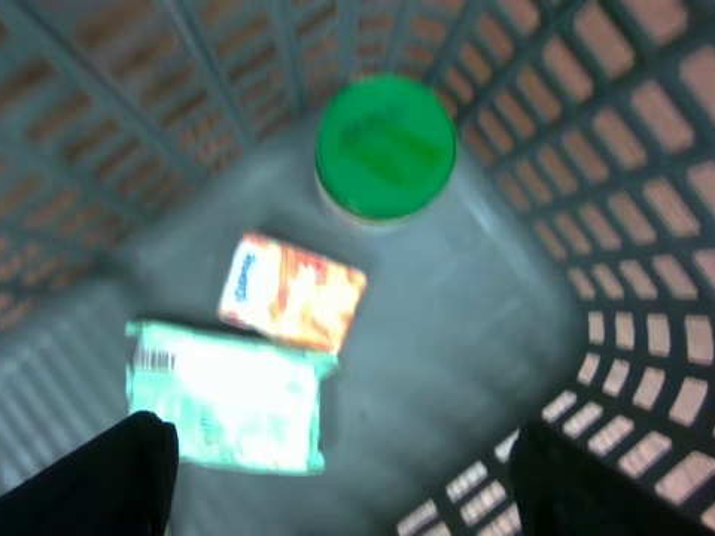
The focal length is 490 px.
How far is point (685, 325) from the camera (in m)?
0.220
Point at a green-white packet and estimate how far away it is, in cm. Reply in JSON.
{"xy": [224, 384], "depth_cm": 27.4}
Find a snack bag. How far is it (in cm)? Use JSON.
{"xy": [294, 291], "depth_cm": 27.4}
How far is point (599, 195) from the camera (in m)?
0.226
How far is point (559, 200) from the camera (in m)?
0.253
